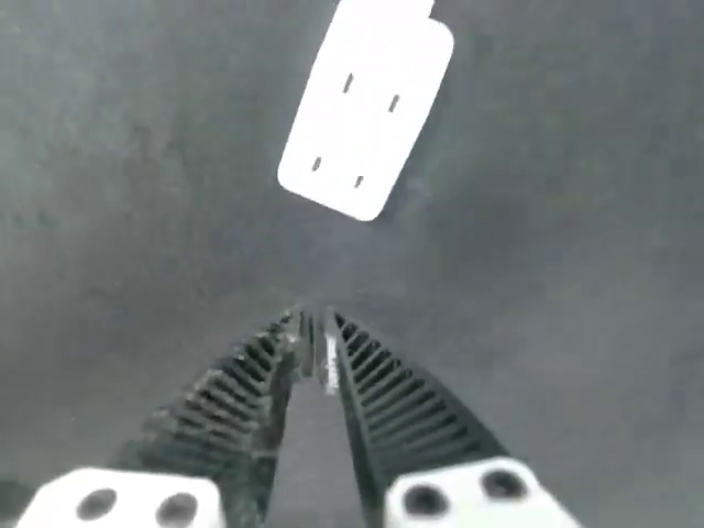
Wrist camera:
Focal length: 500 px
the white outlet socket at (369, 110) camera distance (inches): 4.7
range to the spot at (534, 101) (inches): 5.3
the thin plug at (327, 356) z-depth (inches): 4.8
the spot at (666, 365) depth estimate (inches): 7.1
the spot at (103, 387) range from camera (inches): 8.3
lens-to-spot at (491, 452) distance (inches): 3.4
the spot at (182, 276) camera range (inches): 6.9
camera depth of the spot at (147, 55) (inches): 5.4
